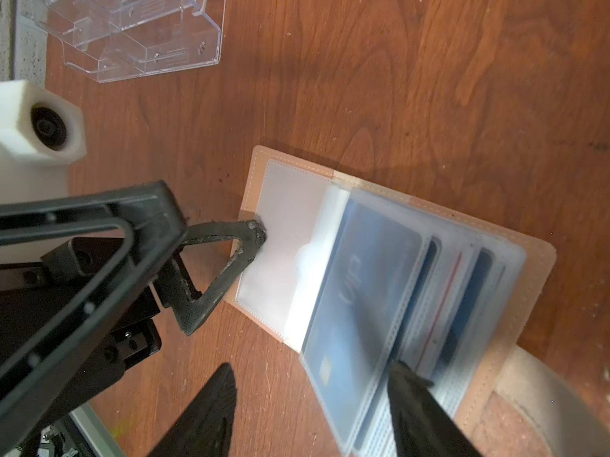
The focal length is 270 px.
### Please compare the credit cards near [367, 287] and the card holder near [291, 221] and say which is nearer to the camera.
the credit cards

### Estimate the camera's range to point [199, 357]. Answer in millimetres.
approximately 225 mm

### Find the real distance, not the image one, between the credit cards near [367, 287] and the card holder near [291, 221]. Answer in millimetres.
approximately 66 mm

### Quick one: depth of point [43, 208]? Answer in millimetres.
approximately 83 mm

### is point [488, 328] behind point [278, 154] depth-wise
no

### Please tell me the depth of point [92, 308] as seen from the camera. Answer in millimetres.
approximately 82 mm

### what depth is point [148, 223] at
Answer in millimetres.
approximately 83 mm

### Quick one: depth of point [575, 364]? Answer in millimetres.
approximately 101 mm

